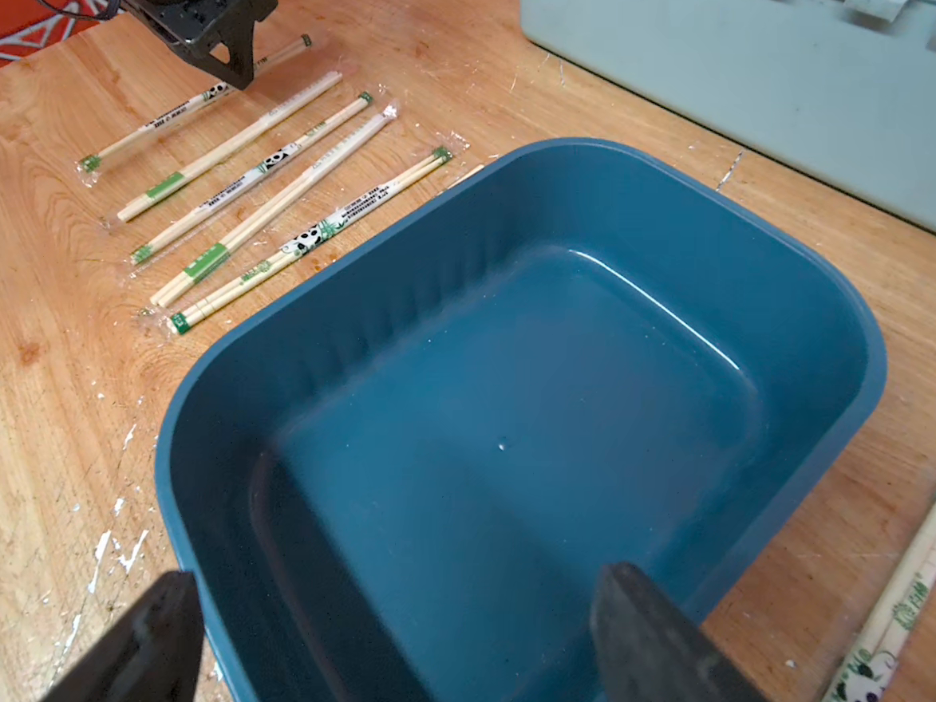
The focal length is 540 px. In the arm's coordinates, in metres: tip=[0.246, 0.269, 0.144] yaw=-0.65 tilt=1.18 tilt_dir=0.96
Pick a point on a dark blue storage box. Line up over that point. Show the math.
Dark blue storage box: at (581, 376)
Going straight down, the gripper lands at: (431, 690)
Gap right in the picture ≈ 0.075 m
Gap up in the picture ≈ 0.116 m
Picture right, in the arm's axes = (cos(yaw), sin(yaw)) = (cos(-0.65), sin(-0.65)) = (0.796, -0.605)
Picture up, in the arm's axes = (-sin(yaw), cos(yaw)) = (0.605, 0.796)
Move = gap right × picture right + gap up × picture up = 0.075 × (0.796, -0.605) + 0.116 × (0.605, 0.796) = (0.130, 0.047) m
New position = tip + move = (0.246, 0.269) + (0.130, 0.047) = (0.376, 0.316) m
Distance to move = √(0.130² + 0.047²) = 0.138 m
Lined up already (within 0.02 m)? 0.138 ≥ 0.02, so no
